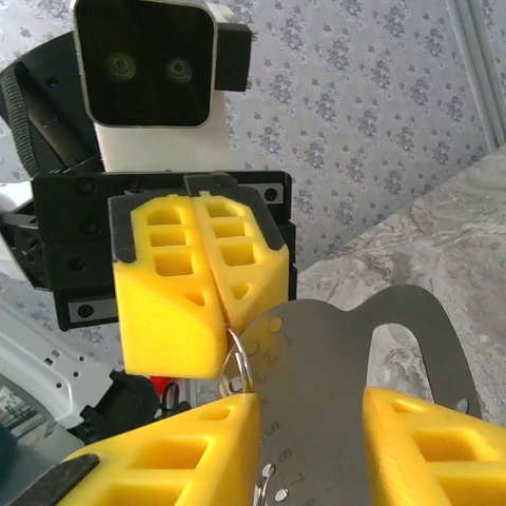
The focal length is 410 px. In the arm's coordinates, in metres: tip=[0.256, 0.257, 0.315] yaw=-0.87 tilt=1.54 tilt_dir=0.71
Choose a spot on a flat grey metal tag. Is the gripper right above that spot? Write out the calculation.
Flat grey metal tag: at (326, 337)
Going straight down, the gripper lands: below the image
Error right in the image ≈ 0.004 m
Error up in the image ≈ 0.025 m
Image right, in the arm's axes = (cos(yaw), sin(yaw)) = (cos(-0.87), sin(-0.87)) = (0.645, -0.764)
Image up, in the arm's axes = (-sin(yaw), cos(yaw)) = (0.764, 0.645)
Move = error right × image right + error up × image up = 0.004 × (0.645, -0.764) + 0.025 × (0.764, 0.645) = (0.022, 0.013) m
New position = tip + move = (0.256, 0.257) + (0.022, 0.013) = (0.278, 0.270) m
Length of the move = √(0.022² + 0.013²) = 0.026 m
Lined up (within 0.02 m)? 0.026 ≥ 0.02, so no
